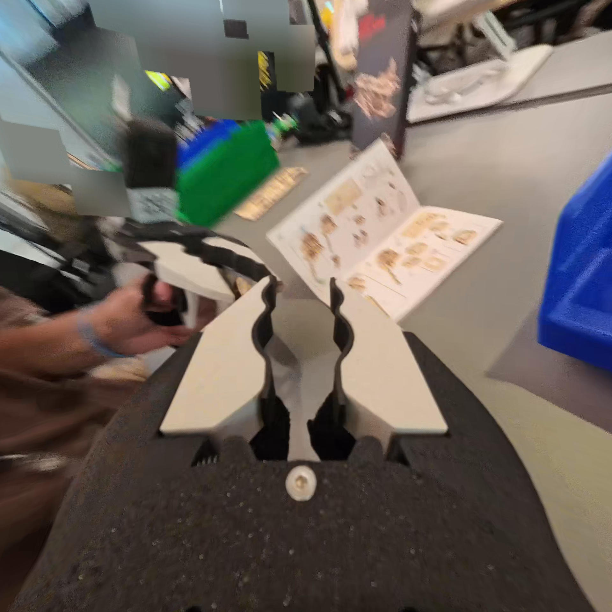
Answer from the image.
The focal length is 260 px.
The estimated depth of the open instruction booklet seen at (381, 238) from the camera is 30 cm.
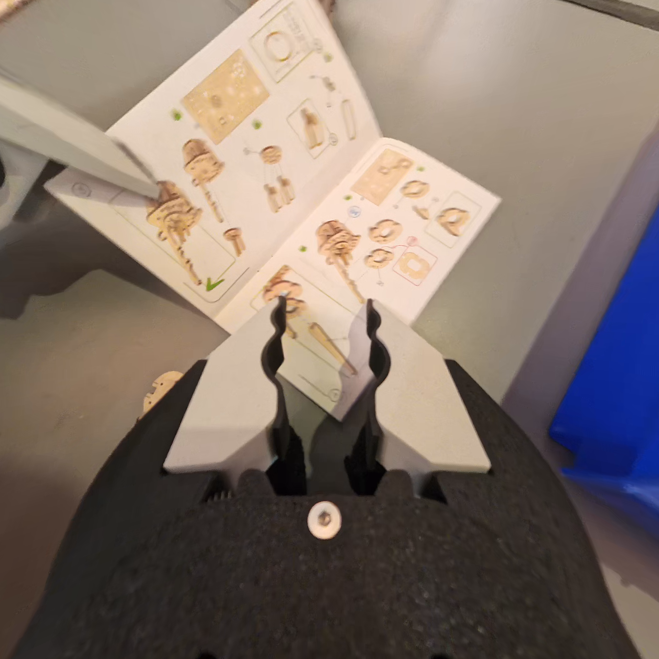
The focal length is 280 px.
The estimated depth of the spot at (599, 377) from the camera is 12 cm.
